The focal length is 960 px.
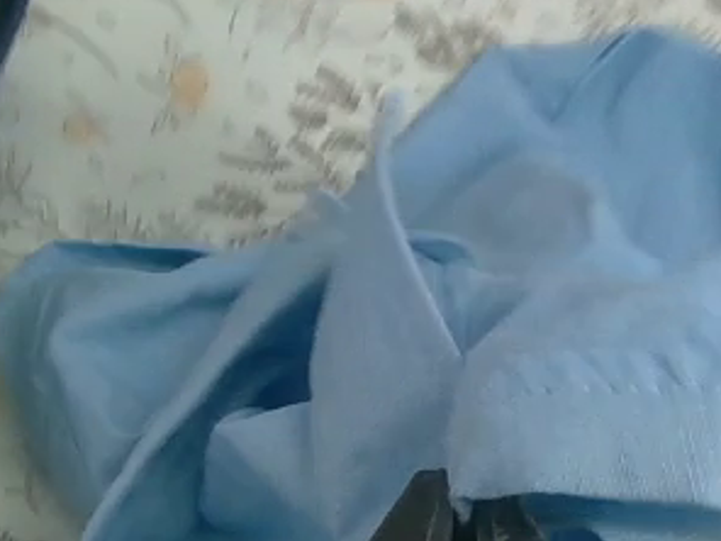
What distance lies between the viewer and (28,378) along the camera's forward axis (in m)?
0.313

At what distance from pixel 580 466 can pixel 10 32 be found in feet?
0.559

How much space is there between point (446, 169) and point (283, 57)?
75 millimetres

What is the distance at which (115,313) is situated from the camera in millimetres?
301

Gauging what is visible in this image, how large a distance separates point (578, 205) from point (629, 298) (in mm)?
153

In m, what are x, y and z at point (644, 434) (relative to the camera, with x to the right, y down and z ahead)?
(0.041, 0.024, 0.135)

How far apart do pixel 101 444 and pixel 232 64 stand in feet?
0.496

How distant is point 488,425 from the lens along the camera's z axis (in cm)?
13.7

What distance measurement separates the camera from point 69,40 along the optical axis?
362mm

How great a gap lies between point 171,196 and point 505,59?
0.448 feet

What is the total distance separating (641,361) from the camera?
139 mm

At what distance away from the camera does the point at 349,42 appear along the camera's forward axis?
378 mm

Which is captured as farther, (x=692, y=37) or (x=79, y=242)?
(x=692, y=37)

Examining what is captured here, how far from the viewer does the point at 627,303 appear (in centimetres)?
14.4

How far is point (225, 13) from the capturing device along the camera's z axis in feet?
1.224

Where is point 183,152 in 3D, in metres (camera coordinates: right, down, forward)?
(-0.062, -0.041, 0.358)

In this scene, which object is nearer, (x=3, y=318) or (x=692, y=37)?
(x=3, y=318)

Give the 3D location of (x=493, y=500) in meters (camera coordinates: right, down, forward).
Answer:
(0.018, 0.032, 0.129)

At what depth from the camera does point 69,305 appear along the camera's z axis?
30.5 cm

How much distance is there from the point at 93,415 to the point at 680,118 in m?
0.244
